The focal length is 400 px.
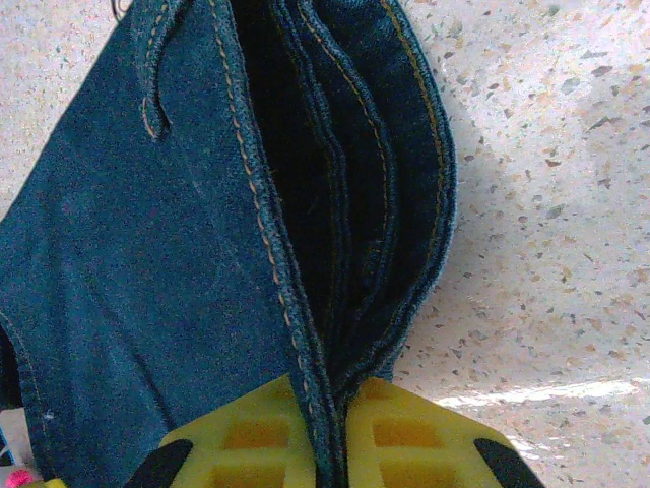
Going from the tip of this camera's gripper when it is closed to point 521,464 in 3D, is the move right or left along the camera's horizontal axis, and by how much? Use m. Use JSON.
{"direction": "right", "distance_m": 0.027}

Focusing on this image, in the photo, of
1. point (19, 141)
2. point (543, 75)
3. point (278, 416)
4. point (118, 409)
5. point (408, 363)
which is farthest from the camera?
point (19, 141)

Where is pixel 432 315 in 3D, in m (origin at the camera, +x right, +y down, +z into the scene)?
(0.035, 0.022, 0.132)

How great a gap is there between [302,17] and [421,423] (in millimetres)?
120

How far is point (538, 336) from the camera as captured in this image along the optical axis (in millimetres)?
113

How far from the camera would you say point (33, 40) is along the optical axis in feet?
0.822

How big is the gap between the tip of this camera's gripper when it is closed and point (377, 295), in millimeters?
38

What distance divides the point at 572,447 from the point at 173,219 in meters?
0.178

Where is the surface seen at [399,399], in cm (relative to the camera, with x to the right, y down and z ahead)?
(1.4, 2.9, 7.7)

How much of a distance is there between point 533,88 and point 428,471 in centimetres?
9.2

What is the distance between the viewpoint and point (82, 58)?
222 millimetres

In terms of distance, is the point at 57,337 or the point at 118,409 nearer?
the point at 118,409

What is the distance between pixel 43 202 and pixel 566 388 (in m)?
0.312

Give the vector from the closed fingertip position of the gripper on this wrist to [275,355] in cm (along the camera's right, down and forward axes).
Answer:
(-2.3, 1.1, 7.5)

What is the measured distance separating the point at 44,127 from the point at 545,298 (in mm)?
317

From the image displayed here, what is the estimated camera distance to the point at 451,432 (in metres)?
0.065

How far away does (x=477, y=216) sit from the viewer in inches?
4.55

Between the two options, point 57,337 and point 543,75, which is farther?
point 57,337

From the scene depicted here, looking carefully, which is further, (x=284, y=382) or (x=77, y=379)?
(x=77, y=379)

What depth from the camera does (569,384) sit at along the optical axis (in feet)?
0.364

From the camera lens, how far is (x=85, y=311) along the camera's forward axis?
0.881 feet

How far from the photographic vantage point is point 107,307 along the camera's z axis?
248 mm

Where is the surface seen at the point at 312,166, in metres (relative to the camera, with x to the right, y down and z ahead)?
(-0.005, -0.027, 0.134)

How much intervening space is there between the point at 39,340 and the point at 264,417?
0.348m

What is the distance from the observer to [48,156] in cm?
24.9

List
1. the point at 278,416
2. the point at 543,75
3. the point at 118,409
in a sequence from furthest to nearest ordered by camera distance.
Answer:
1. the point at 118,409
2. the point at 543,75
3. the point at 278,416

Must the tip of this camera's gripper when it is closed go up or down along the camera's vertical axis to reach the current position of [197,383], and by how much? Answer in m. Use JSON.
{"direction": "down", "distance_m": 0.036}
